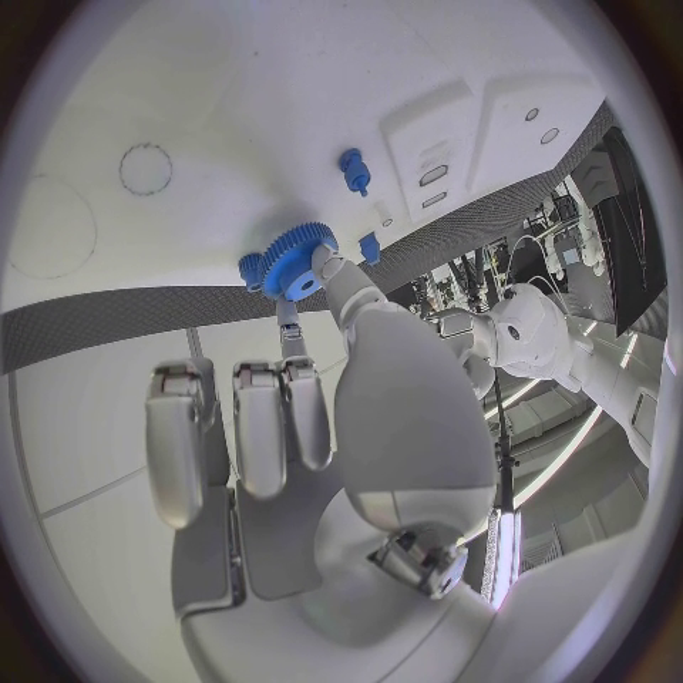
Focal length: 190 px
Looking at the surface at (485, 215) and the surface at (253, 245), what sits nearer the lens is the surface at (253, 245).
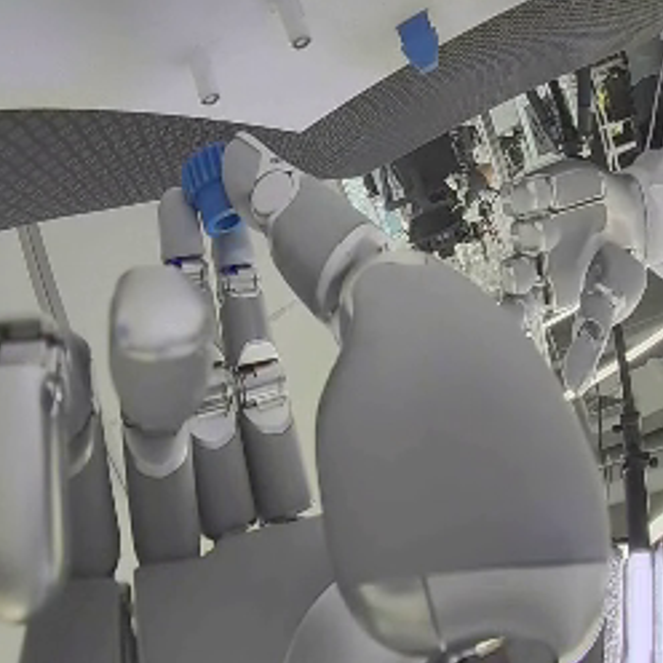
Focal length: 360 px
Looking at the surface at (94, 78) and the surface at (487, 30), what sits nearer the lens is the surface at (94, 78).
